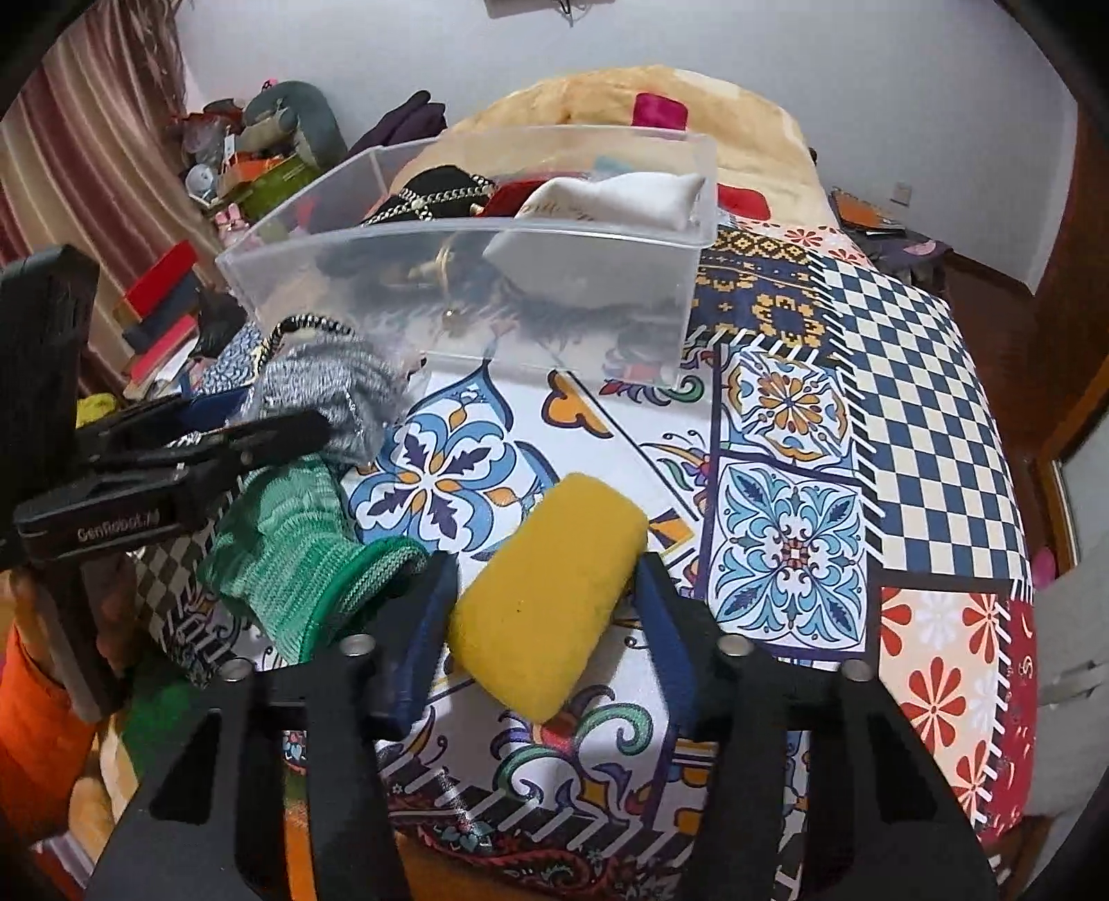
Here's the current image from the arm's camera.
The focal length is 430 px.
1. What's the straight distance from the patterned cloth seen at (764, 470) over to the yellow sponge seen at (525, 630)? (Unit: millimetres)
106 millimetres.
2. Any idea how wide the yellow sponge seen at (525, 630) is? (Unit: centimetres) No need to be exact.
3 centimetres.
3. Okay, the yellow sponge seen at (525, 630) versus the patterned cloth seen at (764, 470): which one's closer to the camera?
The yellow sponge.
